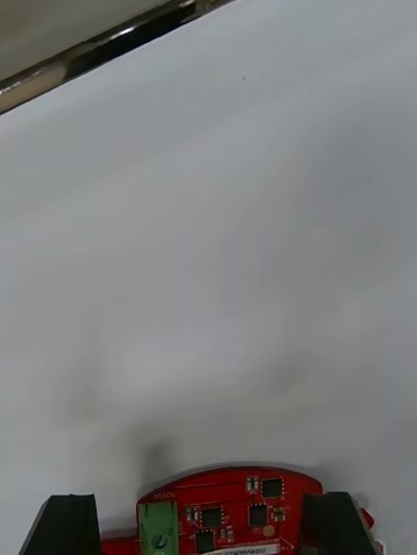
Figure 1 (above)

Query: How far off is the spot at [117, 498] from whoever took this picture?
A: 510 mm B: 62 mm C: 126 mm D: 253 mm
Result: C
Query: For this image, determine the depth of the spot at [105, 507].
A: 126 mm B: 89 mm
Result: A
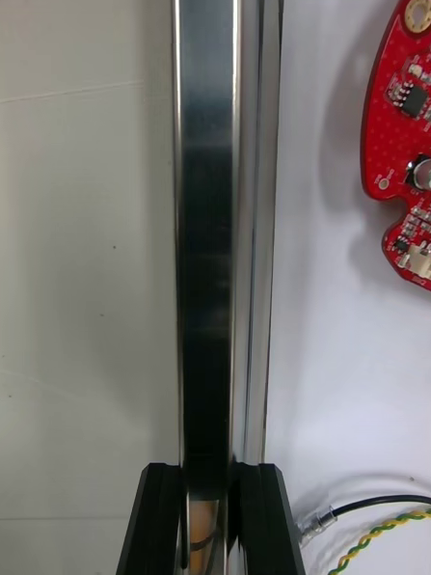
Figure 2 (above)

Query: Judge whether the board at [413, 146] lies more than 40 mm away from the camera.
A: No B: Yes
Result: B
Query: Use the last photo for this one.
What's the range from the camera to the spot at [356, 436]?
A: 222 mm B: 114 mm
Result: B
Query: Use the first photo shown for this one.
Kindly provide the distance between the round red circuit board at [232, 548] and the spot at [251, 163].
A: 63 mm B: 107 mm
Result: B
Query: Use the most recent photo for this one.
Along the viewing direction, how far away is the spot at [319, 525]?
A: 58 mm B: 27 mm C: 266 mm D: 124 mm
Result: D
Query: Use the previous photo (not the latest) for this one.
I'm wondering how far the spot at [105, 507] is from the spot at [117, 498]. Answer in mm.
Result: 4 mm.
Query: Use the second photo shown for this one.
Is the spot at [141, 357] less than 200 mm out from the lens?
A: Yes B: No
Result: A
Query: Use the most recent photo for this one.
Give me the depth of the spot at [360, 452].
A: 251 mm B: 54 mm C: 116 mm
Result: C
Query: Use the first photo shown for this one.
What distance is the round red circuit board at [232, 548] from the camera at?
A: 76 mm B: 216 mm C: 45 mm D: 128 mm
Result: D
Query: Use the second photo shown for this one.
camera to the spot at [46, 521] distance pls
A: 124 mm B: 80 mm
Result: A
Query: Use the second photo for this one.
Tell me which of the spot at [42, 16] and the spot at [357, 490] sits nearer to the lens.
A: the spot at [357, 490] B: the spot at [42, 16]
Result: B
